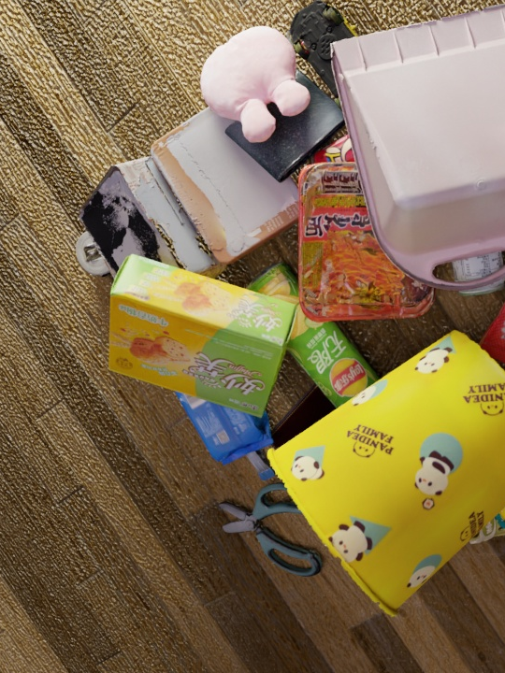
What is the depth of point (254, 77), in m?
0.970
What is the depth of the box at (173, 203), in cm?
106.8
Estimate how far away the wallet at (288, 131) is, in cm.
102.0
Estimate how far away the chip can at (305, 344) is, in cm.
108.0
